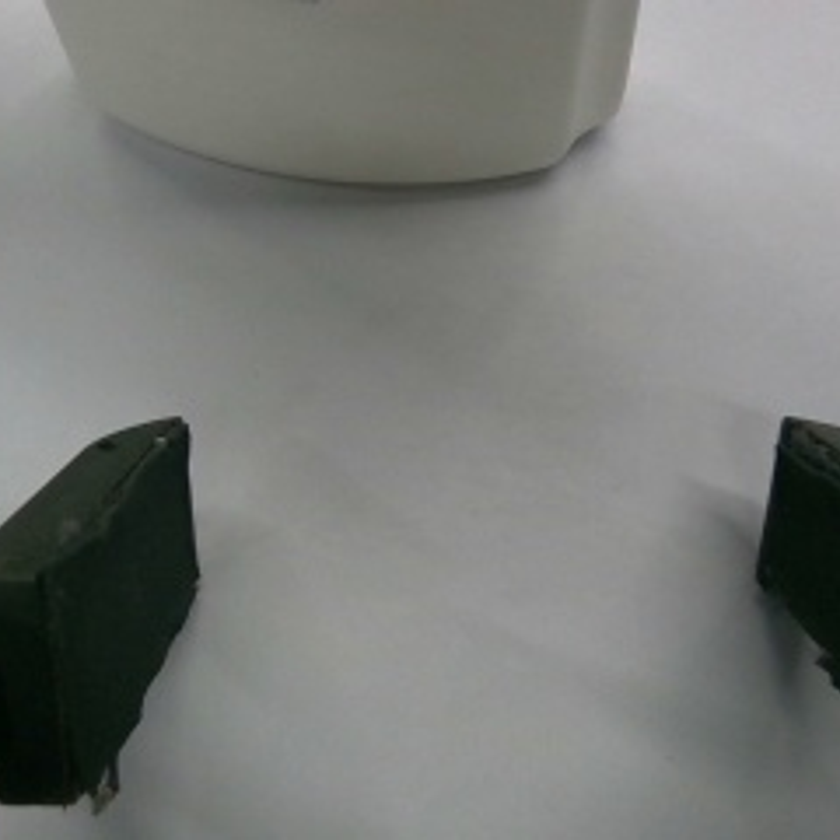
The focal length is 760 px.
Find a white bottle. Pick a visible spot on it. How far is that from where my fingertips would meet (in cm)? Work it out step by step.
Where the fingertips would meet: pixel (471, 463), depth ≈ 11.2 cm
White bottle: pixel (372, 92), depth ≈ 11.5 cm
Ahead = object depth - fingertip depth = 11.5 - 11.2 = 0.3 cm
Right of the fingertips ≈ -1.5 cm
Down from the fingertips ≈ -5.6 cm
Straight-line distance = √(ahead² + right² + down²) = √(0.3² + (-1.5)² + (-5.6)²) = 5.8 cm
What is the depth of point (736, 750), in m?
0.094
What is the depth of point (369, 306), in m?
0.124
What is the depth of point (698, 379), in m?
0.117
